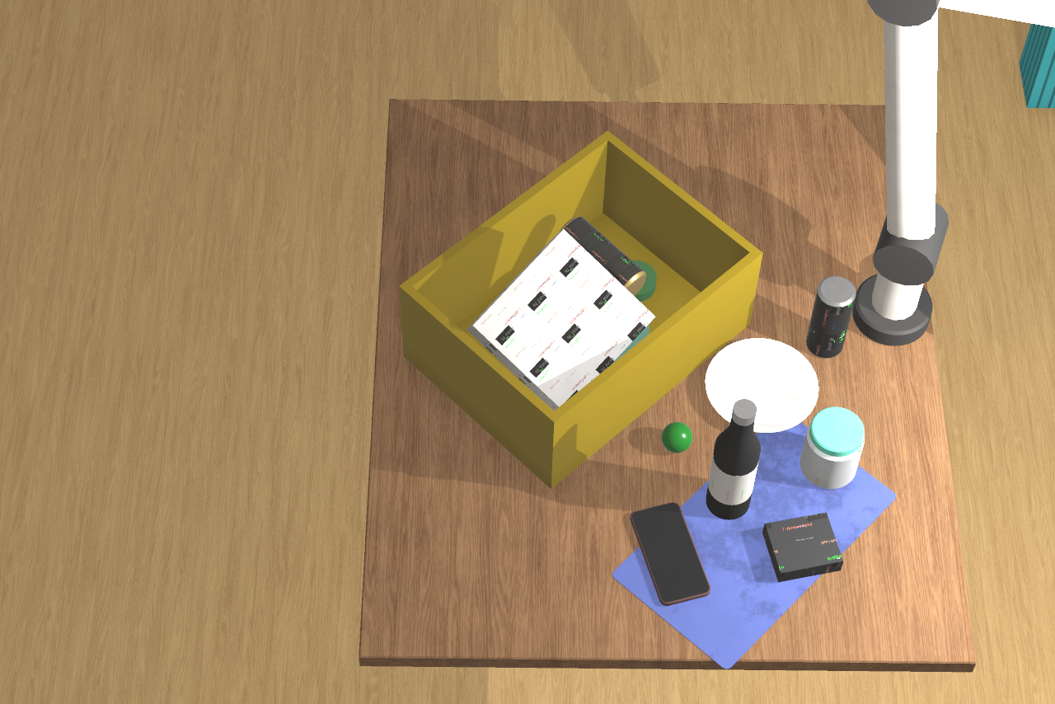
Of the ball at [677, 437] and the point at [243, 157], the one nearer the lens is the ball at [677, 437].
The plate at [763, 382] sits 9.6 feet from the camera.
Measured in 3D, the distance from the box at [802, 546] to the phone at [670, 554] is 0.6 feet.
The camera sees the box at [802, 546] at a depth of 9.0 feet.
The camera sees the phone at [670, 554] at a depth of 9.1 feet.
